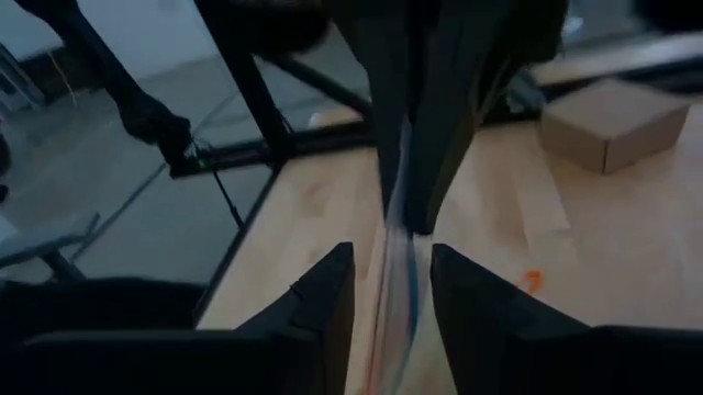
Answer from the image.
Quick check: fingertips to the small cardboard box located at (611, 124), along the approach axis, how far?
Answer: 0.303 metres
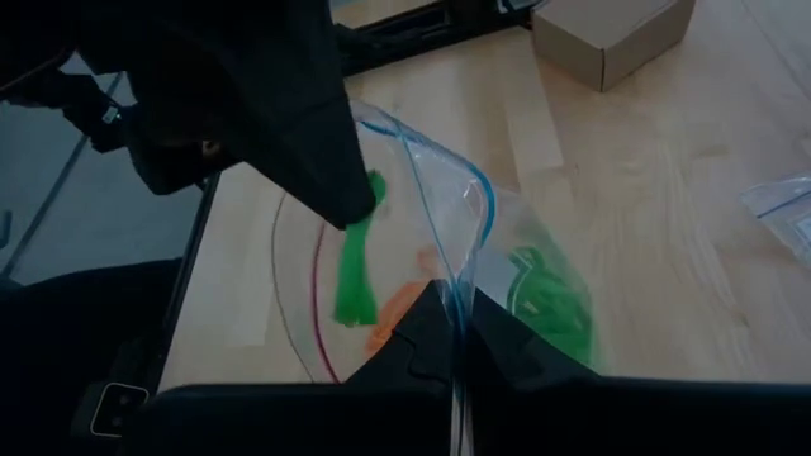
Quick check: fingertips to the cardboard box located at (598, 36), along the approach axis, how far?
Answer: 0.321 metres
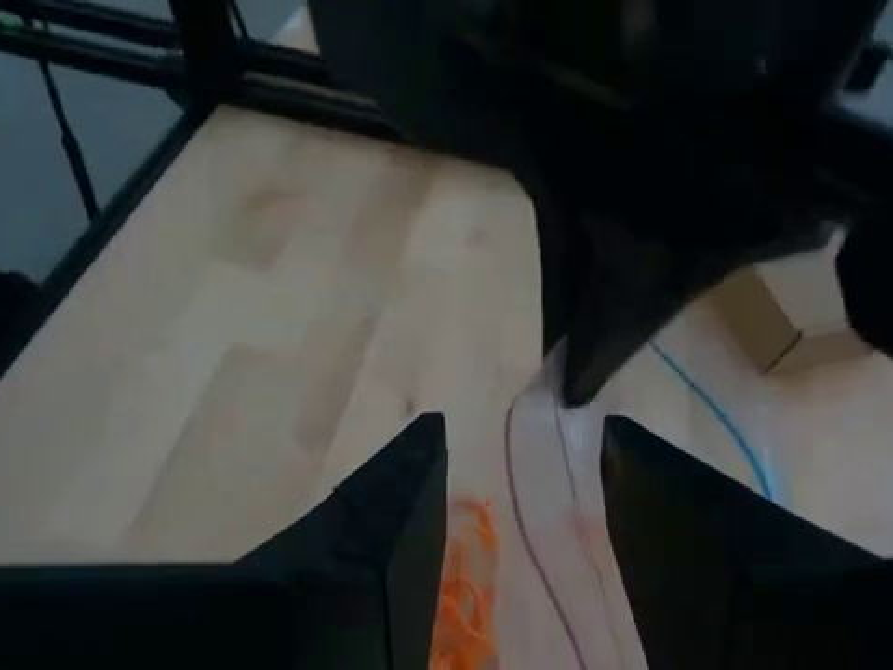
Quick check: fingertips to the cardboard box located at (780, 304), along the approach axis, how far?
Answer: 0.282 metres
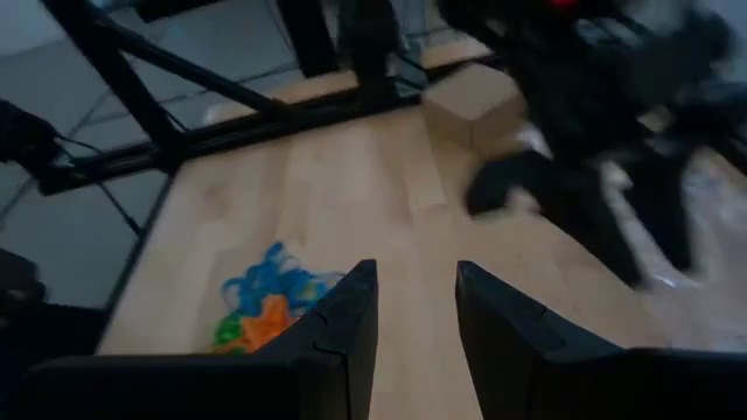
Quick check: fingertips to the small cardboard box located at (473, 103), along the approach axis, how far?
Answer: 0.410 metres
